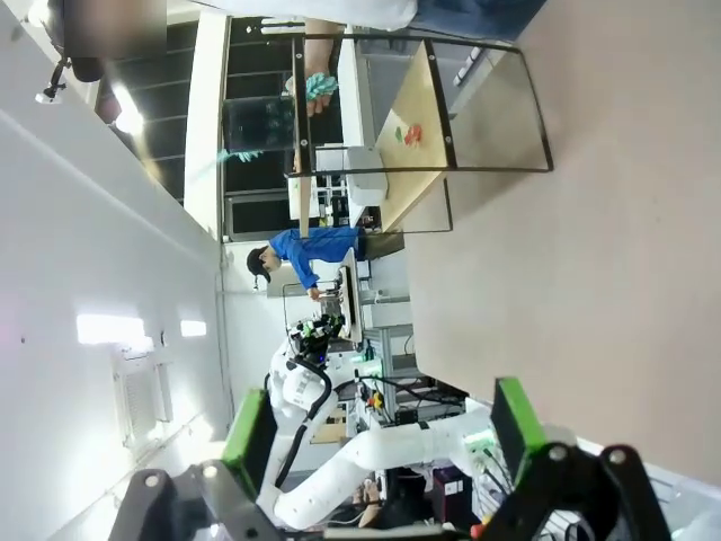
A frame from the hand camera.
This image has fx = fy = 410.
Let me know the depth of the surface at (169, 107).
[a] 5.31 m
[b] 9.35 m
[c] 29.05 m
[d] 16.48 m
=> a
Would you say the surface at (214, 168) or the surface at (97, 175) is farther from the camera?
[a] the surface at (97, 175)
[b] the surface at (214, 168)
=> b
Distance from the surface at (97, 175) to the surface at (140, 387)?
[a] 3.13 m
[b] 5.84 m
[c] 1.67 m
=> c
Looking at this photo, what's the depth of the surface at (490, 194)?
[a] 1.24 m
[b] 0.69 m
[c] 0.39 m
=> b
